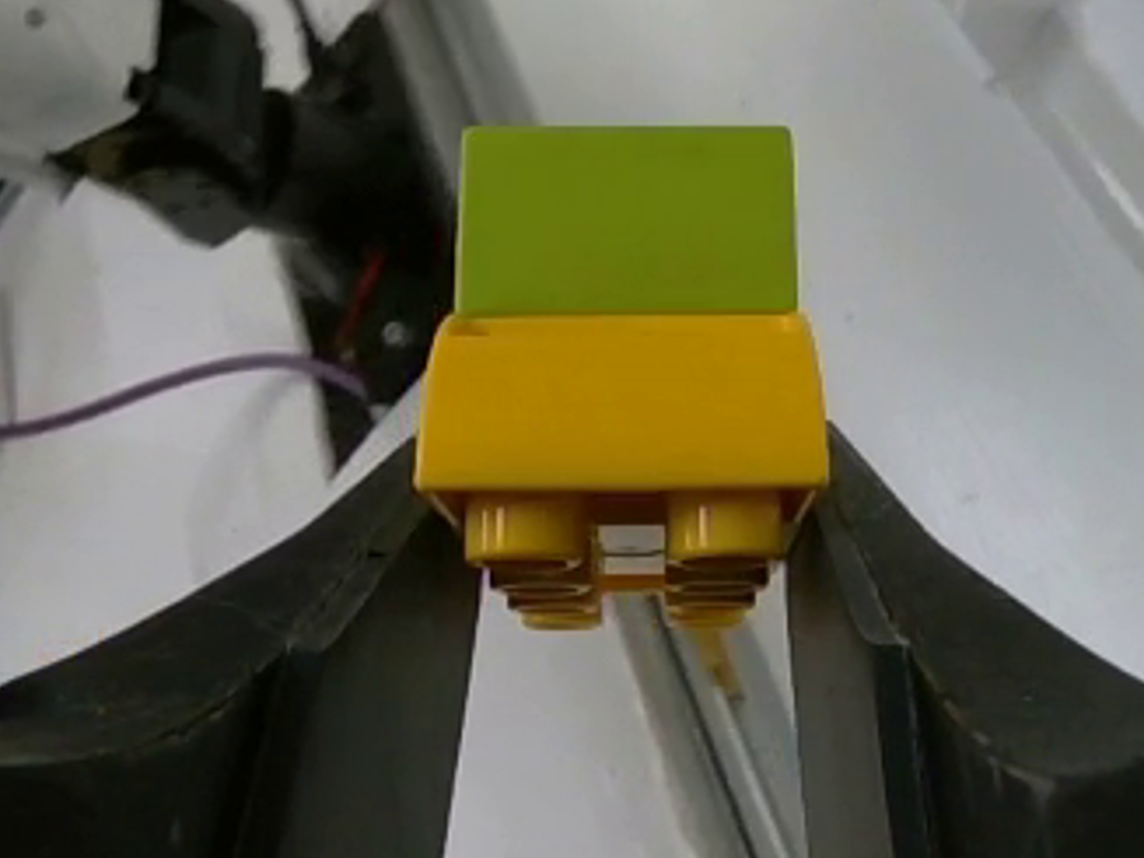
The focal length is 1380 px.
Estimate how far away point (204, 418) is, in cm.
68.8
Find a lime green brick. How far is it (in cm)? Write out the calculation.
Location: (582, 218)
Edges: (463, 224), (792, 224)
Apparent size = 792 − 463 = 329 px
True size ≈ 3.0 cm
Depth = focal length × true size / apparent size = 1380 × 3.0 / 329 = 12.6 cm
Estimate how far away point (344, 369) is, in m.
0.603
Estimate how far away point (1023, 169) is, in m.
0.399
